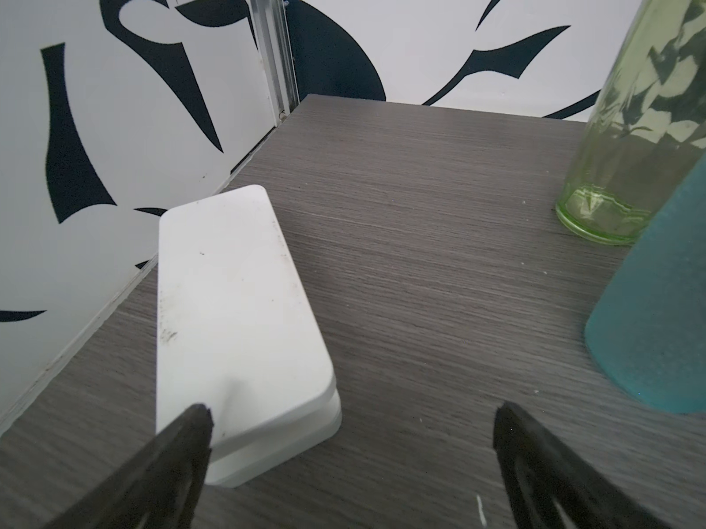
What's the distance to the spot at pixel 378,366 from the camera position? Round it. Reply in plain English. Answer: I'd estimate 7 inches.
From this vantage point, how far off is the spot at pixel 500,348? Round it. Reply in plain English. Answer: 7 inches.
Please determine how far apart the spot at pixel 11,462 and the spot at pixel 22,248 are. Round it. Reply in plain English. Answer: 5 inches
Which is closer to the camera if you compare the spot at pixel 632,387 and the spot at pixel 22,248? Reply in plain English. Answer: The spot at pixel 632,387.
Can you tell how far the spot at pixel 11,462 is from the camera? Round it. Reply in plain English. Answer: It's 6 inches away.
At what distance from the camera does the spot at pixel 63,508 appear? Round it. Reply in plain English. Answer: I'd estimate 6 inches.
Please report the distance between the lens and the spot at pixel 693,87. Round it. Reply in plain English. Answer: The depth is 6 inches.
